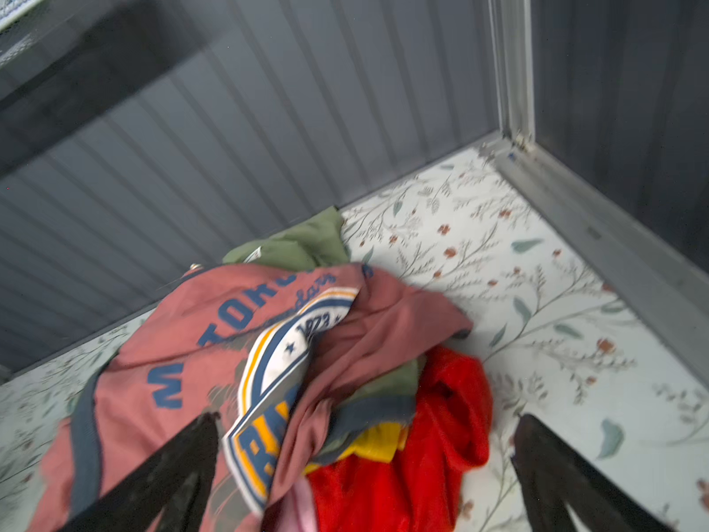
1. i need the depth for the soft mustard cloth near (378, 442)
Roughly 21.8 cm.
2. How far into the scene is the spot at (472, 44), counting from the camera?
Estimated at 40.7 cm.
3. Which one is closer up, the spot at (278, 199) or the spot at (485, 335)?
The spot at (485, 335).
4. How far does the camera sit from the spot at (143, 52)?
Around 37.8 cm.
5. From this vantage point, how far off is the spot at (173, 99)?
41.5 cm, roughly.
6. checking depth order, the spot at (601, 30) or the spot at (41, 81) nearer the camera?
I'd say the spot at (601, 30).
